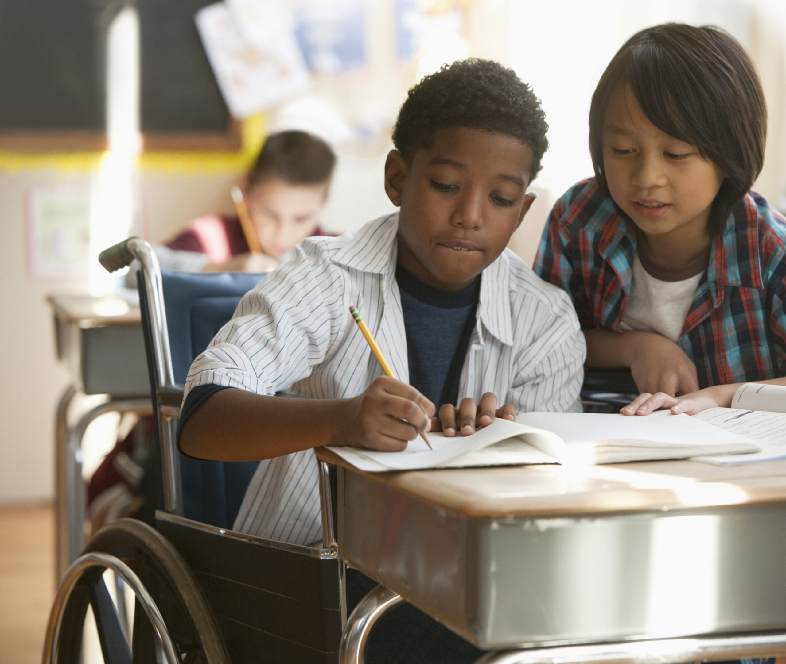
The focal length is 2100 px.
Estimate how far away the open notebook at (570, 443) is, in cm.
170.4
